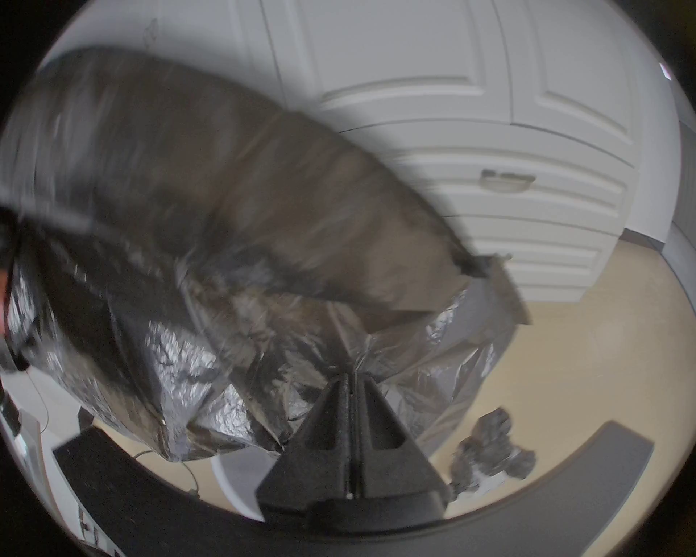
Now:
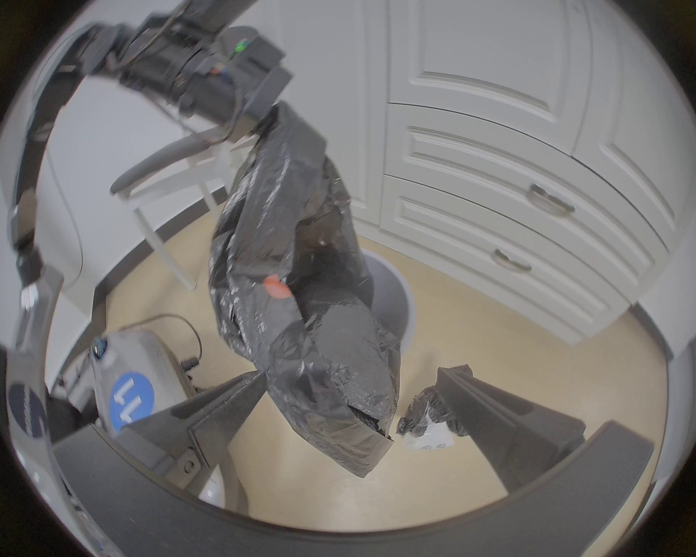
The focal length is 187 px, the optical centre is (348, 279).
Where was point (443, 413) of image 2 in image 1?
[493, 465]
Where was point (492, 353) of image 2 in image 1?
[509, 357]
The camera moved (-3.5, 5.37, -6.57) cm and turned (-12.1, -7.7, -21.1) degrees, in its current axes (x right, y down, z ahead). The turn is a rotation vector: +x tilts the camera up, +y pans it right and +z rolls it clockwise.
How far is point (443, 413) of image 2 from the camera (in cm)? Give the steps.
In image 1: (493, 465)
Lens distortion: too large to triangulate
Estimated depth ≈ 23.3 cm
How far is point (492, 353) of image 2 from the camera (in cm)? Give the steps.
In image 1: (509, 357)
Lens distortion: too large to triangulate
Estimated depth ≈ 40.4 cm
